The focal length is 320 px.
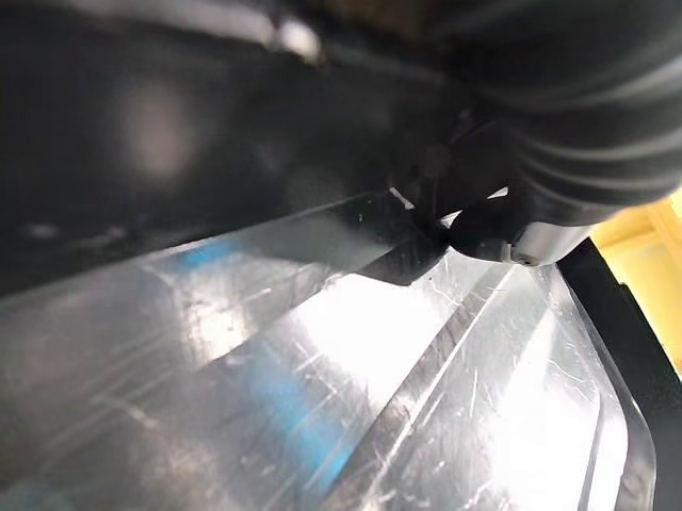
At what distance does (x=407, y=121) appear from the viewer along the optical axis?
0.252 feet

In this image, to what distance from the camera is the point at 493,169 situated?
78mm

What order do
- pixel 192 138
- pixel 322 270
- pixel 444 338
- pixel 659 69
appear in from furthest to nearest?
pixel 444 338, pixel 322 270, pixel 192 138, pixel 659 69

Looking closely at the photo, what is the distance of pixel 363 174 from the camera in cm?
8.6

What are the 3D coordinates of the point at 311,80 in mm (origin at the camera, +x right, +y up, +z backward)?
(-8, 37, -64)

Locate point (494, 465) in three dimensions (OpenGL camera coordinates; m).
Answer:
(0.043, -0.060, -0.096)

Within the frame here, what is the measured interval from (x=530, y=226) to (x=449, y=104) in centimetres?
3.3

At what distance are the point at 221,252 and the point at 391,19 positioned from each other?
58 mm

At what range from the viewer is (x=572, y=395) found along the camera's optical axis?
5.74 inches

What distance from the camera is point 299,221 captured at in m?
0.08

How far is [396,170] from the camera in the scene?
8.9 centimetres

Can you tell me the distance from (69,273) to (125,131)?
0.080 feet

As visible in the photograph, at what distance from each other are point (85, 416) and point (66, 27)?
0.06 metres

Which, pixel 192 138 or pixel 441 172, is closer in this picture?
pixel 192 138

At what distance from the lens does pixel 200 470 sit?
0.05 metres

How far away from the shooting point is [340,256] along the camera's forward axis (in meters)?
0.09

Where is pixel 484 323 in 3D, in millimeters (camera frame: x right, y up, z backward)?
(51, -22, -121)

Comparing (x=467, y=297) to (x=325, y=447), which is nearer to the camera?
(x=325, y=447)

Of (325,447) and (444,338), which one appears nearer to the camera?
(325,447)

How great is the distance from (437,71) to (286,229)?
4.6 cm

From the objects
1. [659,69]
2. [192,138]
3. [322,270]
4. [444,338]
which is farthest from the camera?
[444,338]

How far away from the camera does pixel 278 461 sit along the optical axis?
0.06m

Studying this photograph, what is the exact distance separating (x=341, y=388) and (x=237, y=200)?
48mm
